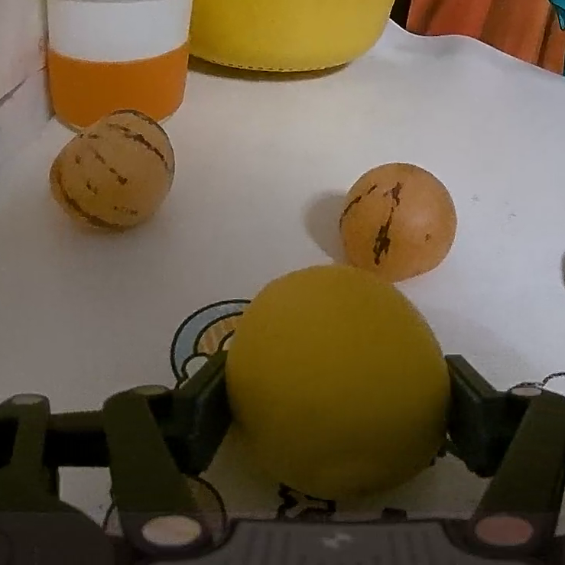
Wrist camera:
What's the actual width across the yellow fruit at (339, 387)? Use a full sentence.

To fit around the yellow fruit at (339, 387), the fingers should spread 49 millimetres.

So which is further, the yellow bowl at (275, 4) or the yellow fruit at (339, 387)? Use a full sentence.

Of the yellow bowl at (275, 4) and the yellow fruit at (339, 387), the one sitting further away is the yellow bowl.

